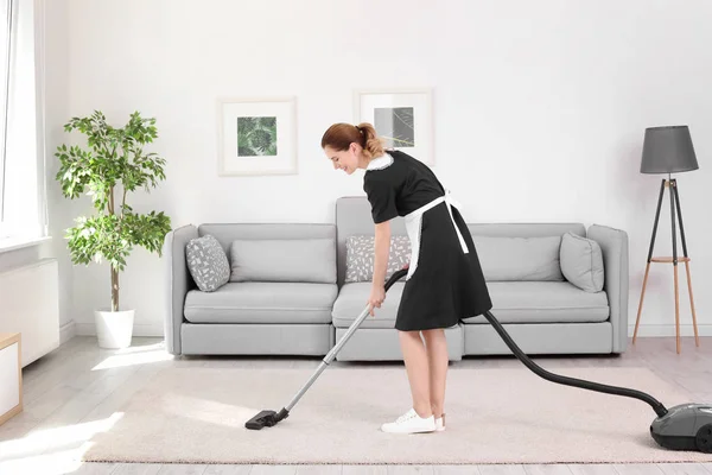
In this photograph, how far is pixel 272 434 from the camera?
3494 mm

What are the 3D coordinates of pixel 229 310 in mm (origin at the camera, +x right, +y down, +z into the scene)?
(-724, 418, 4914)

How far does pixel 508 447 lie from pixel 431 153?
2732 millimetres

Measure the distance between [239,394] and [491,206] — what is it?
2.34m

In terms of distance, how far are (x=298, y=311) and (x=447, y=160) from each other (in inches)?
60.5

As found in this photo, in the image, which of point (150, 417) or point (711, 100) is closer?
point (150, 417)

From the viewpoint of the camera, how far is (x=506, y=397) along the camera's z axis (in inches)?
159

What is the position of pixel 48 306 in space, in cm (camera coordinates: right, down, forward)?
(-179, 40, 498)

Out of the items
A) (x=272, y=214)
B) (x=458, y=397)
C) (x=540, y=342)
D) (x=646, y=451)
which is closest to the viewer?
(x=646, y=451)

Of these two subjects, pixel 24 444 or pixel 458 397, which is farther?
pixel 458 397

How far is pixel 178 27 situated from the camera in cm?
568

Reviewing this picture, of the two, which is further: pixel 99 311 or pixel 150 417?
pixel 99 311

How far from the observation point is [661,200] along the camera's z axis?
532 centimetres

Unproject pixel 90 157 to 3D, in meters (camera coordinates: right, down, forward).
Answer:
(-1.61, -0.49, 5.20)

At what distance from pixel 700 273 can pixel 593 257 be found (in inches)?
45.0

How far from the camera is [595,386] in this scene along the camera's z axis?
3.31 meters

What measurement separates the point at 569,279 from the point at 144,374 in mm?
2509

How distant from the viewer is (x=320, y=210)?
574 cm

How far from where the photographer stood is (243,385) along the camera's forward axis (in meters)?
4.34

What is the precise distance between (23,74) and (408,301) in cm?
308

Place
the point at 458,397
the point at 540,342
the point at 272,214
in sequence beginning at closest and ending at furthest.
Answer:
the point at 458,397 → the point at 540,342 → the point at 272,214

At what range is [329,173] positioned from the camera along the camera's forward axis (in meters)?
5.71

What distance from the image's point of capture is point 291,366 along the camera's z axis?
4.82 meters
